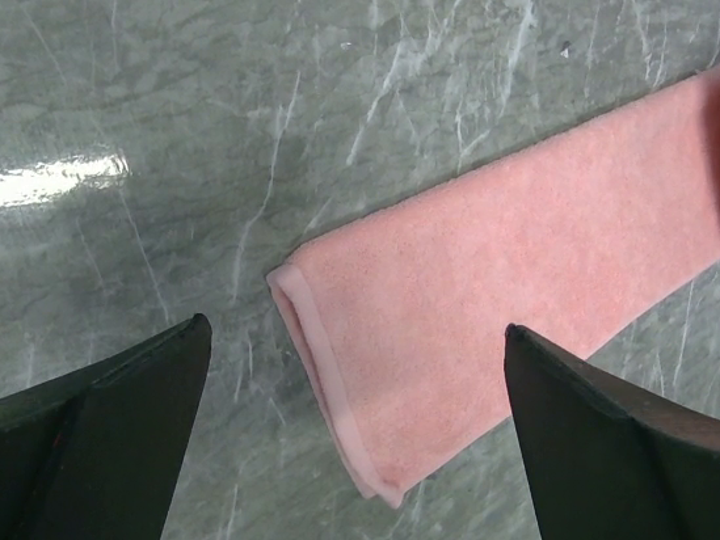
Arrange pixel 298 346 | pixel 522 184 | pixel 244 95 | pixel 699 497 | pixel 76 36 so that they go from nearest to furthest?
pixel 699 497 < pixel 76 36 < pixel 244 95 < pixel 298 346 < pixel 522 184

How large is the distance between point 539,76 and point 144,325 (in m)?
0.306

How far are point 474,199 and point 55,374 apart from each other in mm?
253

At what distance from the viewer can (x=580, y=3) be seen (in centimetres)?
37.1

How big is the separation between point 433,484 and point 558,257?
18.5 centimetres

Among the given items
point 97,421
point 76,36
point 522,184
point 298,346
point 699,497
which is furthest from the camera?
point 522,184

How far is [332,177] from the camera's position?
0.299 metres

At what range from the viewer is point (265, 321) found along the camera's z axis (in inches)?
11.42

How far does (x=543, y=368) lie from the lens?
0.113 meters

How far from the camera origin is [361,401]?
0.309 m

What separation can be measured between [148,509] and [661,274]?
44.2 centimetres

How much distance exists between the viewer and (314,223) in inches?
11.69

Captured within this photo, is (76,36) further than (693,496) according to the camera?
Yes

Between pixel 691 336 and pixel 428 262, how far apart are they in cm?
32.6

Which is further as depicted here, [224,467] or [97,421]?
[224,467]

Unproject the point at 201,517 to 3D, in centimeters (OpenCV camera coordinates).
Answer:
(-8.8, 13.7, 28.5)

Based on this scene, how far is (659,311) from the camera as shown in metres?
0.452

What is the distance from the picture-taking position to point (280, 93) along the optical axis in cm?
28.0

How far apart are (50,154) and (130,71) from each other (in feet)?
0.176

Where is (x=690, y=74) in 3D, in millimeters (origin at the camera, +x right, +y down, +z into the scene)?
(291, -173, 439)

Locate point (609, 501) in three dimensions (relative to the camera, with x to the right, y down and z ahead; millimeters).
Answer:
(41, 38, 82)

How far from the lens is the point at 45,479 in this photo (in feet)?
0.255

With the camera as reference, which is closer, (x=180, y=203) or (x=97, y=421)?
(x=97, y=421)
